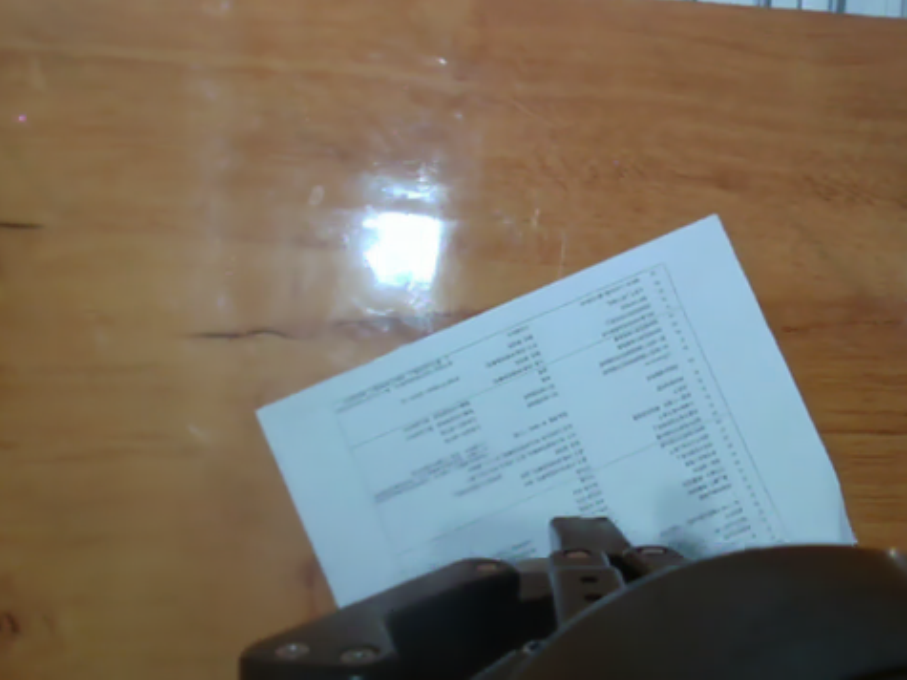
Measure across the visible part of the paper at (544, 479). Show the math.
Real size ~ 29.6 cm
Edge pixels: (326, 572), (790, 375)
Size in the image = sqrt((790 - 326)**2 + (572 - 375)**2) = 504 px
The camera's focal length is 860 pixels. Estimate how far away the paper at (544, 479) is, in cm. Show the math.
Depth = focal length * real size / size in the image = 860 * 29.6 / 504 = 50.5 cm
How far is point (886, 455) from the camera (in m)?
0.513
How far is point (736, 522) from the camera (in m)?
0.509
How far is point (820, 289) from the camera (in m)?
0.515
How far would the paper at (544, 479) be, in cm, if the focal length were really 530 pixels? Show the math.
Depth = focal length * real size / size in the image = 530 * 29.6 / 504 = 31.1 cm
